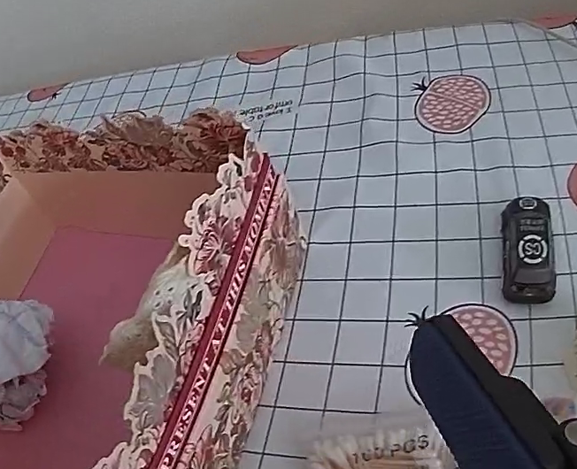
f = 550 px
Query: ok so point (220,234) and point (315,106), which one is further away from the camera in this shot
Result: Point (315,106)
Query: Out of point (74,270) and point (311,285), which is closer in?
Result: Point (311,285)
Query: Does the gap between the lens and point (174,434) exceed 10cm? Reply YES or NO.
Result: YES
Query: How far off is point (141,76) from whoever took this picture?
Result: 57.1cm
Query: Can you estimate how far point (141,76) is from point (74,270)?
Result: 26.0cm
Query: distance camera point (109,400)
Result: 33.4cm
